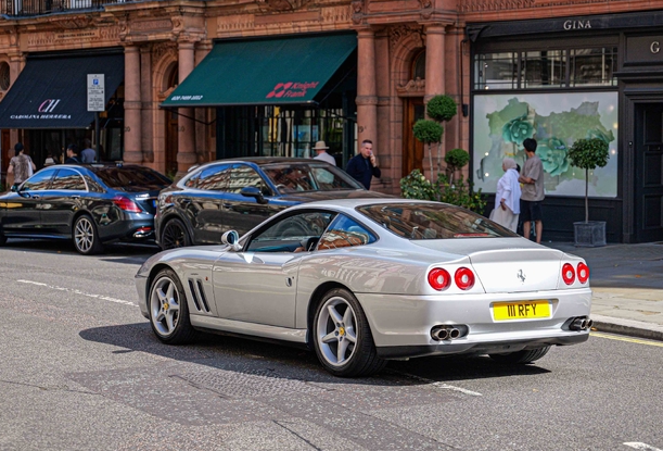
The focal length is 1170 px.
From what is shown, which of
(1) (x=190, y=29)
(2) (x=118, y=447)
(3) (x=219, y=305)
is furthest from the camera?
(1) (x=190, y=29)

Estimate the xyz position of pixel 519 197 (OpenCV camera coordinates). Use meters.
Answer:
(2.90, -0.44, 18.09)

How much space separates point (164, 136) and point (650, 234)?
14919mm

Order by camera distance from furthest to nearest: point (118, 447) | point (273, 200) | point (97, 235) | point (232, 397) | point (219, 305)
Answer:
point (97, 235), point (273, 200), point (219, 305), point (232, 397), point (118, 447)

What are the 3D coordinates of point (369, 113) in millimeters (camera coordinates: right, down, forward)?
(818, -2406, 25190)

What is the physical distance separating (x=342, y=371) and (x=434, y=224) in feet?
4.71

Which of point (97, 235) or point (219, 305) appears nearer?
point (219, 305)

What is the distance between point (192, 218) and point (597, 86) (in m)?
8.01

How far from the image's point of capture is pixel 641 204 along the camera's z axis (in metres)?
20.8

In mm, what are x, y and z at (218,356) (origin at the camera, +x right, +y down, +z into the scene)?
(-957, 1113, 9918)

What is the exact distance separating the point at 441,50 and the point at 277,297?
14.9m

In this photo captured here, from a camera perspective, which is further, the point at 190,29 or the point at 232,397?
the point at 190,29

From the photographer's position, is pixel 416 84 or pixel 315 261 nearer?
pixel 315 261

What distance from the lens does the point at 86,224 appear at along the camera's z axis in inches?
809

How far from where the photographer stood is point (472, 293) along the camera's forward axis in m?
8.34

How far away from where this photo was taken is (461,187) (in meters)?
21.5

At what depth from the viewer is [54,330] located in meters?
11.3

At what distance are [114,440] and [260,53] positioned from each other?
71.8 feet

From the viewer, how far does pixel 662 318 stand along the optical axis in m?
11.9

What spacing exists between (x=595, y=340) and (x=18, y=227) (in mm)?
13659

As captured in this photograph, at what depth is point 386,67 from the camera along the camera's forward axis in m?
25.2

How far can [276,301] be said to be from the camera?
937cm

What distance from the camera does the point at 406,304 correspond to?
8.31 meters
